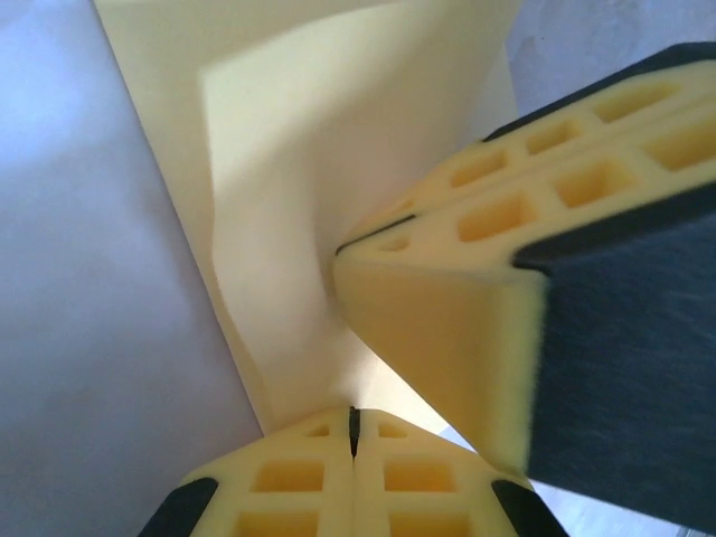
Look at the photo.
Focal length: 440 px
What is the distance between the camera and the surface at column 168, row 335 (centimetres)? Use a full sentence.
The distance between the lens and the surface at column 168, row 335 is 7 cm.

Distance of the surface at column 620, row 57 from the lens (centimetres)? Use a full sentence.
Looking through the camera, the surface at column 620, row 57 is about 16 cm away.

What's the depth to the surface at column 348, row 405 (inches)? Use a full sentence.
The distance between the lens and the surface at column 348, row 405 is 4 in.

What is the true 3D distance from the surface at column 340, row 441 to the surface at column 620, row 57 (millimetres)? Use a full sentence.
The distance of the surface at column 340, row 441 from the surface at column 620, row 57 is about 165 mm.

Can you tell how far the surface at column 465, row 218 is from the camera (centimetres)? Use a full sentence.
The surface at column 465, row 218 is at a depth of 6 cm.

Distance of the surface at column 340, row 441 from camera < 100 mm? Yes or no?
Yes.

